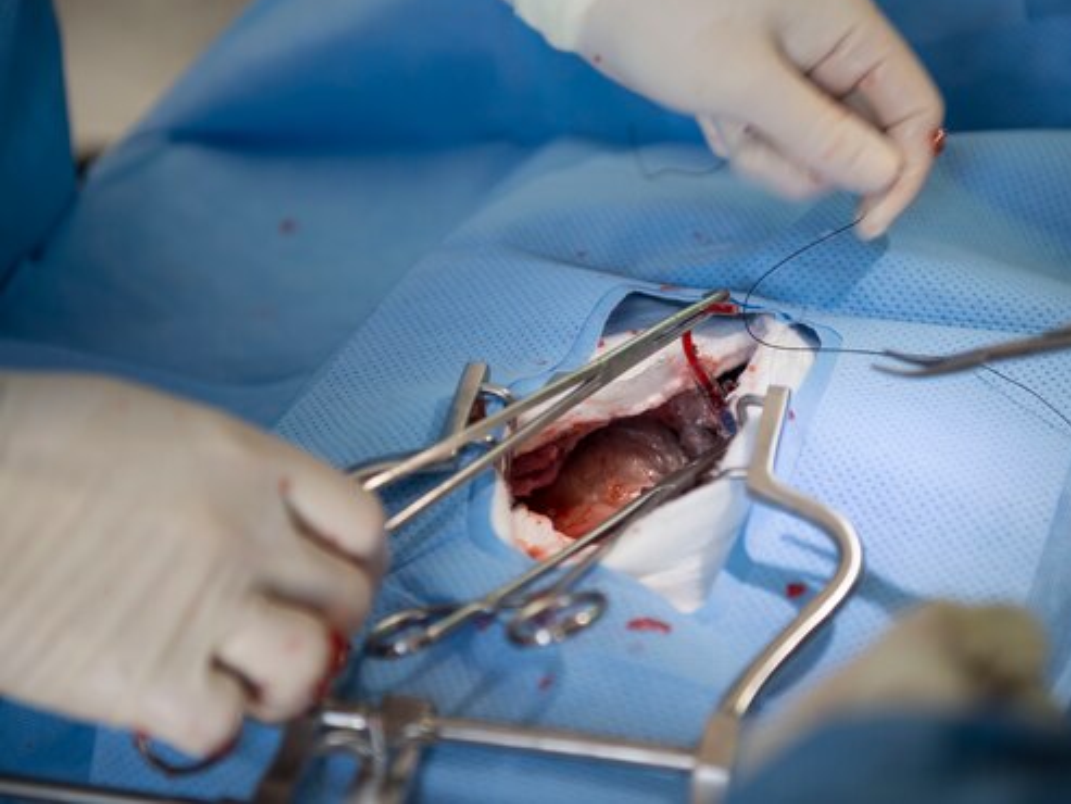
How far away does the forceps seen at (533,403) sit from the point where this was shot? 0.739 metres
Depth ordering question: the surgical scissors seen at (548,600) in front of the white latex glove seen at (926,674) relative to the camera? no
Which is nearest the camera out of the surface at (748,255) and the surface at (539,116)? the surface at (748,255)
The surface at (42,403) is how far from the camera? 0.639 metres
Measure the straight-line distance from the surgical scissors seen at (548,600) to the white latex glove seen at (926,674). 0.195 metres
